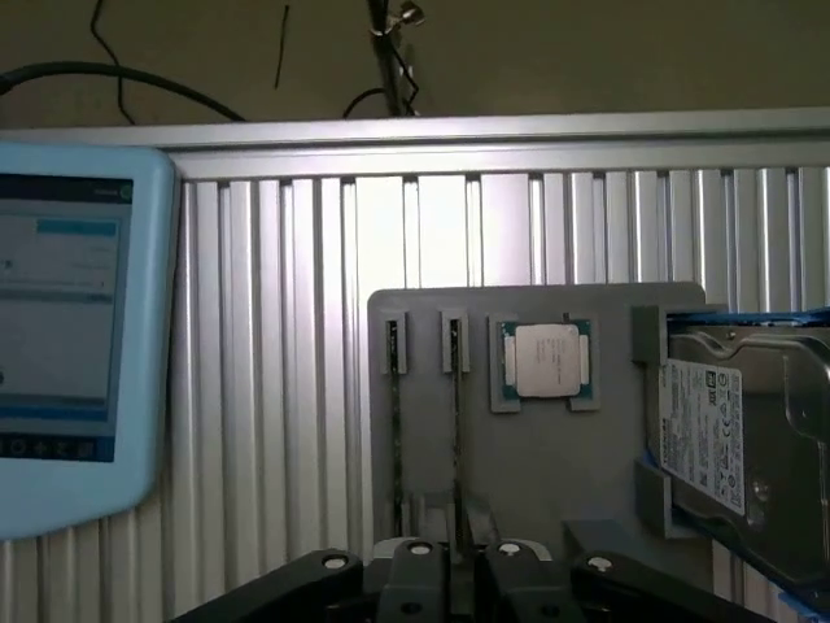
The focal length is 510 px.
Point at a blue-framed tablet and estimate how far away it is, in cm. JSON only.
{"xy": [87, 213], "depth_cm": 29.7}
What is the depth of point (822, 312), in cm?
17.6
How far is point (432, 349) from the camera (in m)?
0.314
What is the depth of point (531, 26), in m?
1.252
